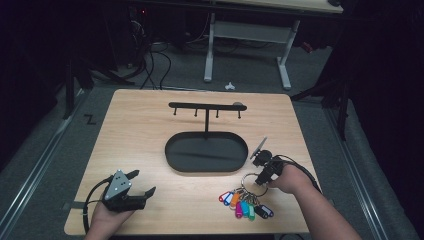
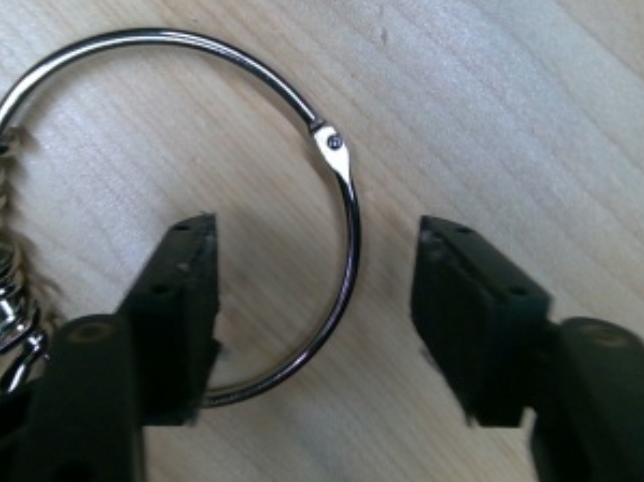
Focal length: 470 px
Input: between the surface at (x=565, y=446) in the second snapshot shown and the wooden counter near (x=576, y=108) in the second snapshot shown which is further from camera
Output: the wooden counter near (x=576, y=108) in the second snapshot shown
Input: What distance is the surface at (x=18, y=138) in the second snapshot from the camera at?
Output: ~10.1 centimetres
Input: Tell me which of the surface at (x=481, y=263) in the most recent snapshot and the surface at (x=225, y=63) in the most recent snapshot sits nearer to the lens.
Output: the surface at (x=481, y=263) in the most recent snapshot
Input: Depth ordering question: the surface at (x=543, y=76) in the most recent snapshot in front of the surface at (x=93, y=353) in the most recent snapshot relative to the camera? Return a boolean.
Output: false
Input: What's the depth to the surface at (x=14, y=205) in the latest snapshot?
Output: ~10.5 centimetres
